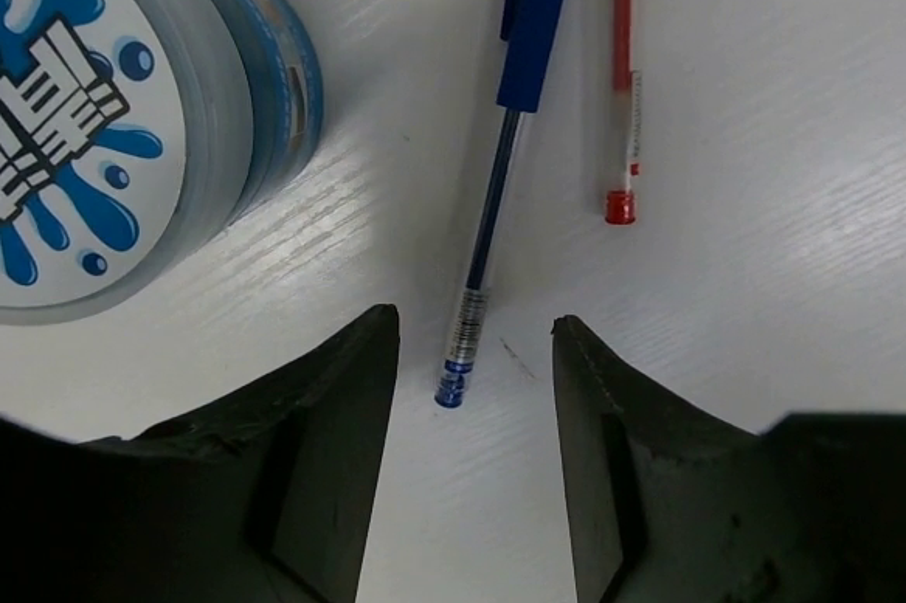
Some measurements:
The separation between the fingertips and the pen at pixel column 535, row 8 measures 7.6 centimeters.
